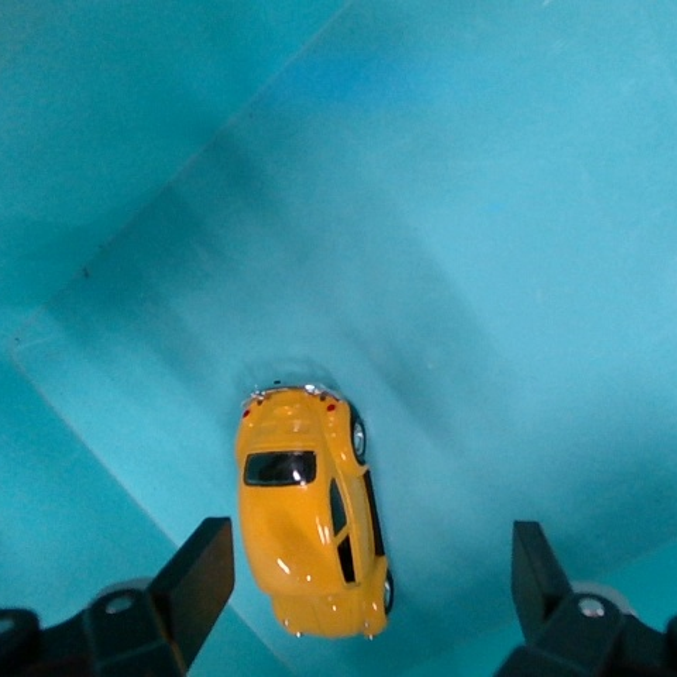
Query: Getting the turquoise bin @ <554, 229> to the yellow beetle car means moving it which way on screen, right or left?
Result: left
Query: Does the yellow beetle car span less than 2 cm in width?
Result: No
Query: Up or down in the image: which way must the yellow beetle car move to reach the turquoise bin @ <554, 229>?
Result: up
